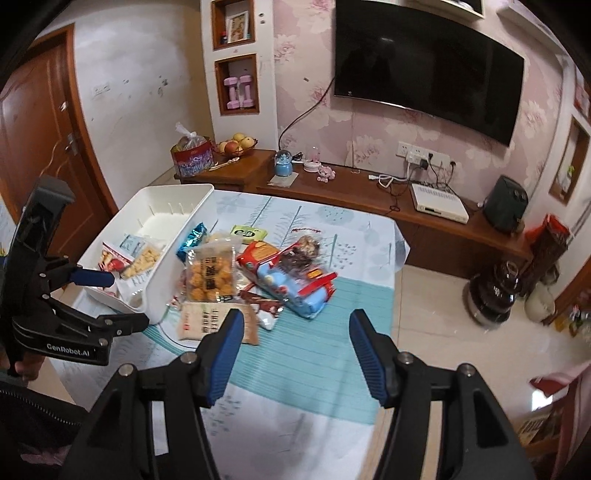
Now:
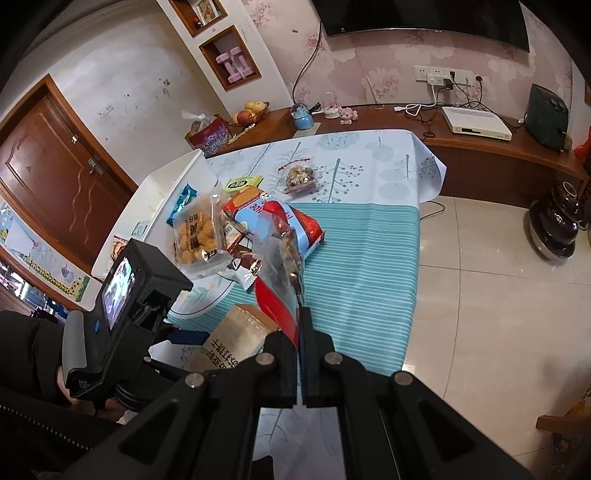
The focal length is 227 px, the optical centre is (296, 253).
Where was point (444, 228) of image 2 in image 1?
hidden
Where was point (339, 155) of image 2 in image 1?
[336, 231]
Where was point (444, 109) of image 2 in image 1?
[413, 186]
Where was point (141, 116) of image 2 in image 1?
[130, 108]
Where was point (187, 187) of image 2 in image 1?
[201, 224]
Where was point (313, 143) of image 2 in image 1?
[313, 211]
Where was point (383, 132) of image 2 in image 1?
[373, 217]
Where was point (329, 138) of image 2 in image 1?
[327, 210]
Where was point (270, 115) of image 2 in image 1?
[254, 153]
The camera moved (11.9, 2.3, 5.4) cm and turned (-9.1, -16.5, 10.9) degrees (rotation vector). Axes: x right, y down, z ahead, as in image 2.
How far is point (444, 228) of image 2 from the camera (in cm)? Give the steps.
In image 1: hidden, so can't triangulate
Depth by eye ≈ 89.5 cm
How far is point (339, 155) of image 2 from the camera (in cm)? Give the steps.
In image 1: (336, 231)
Lens distortion: too large to triangulate
Depth by eye ≈ 35.4 cm
